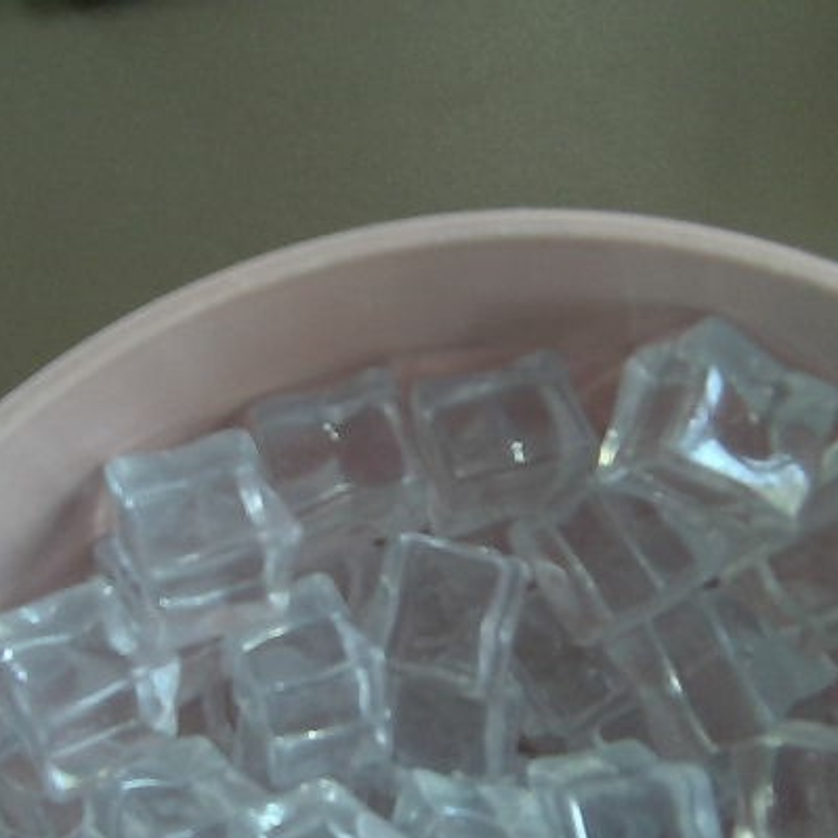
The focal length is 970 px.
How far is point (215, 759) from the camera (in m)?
0.148
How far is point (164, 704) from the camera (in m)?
0.144
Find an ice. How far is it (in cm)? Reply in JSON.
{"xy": [505, 435], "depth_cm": 14.7}
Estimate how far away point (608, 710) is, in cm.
15.1
